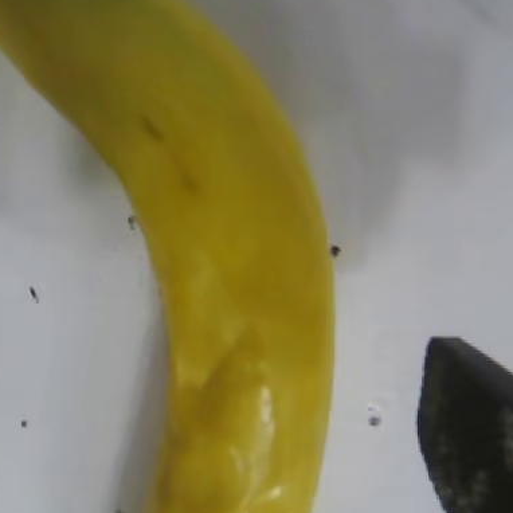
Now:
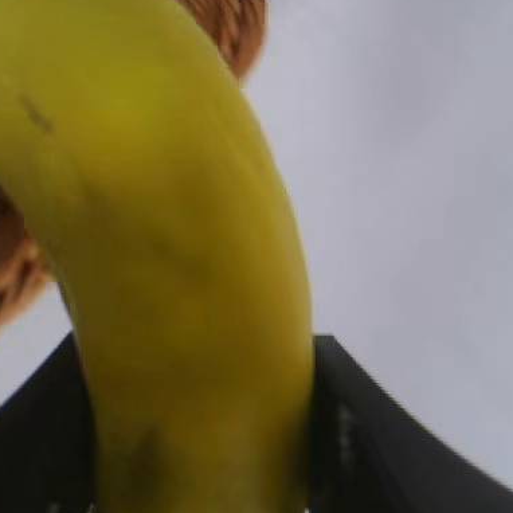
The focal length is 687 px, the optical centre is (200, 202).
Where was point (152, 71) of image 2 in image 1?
moved
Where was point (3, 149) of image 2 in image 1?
moved
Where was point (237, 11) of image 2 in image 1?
out of view
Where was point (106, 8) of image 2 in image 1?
moved
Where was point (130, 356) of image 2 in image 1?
moved
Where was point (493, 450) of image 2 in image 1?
[507, 107]
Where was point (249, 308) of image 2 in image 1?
moved
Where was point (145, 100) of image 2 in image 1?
moved
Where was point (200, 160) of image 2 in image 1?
moved
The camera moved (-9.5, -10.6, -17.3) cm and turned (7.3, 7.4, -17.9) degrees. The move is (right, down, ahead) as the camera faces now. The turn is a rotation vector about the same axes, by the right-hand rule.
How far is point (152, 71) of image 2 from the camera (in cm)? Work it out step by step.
Match in image 1: it moved, so can't triangulate
Depth ≈ 8.4 cm
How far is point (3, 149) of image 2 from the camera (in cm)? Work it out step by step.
Match in image 1: it moved, so can't triangulate
Depth ≈ 8.8 cm
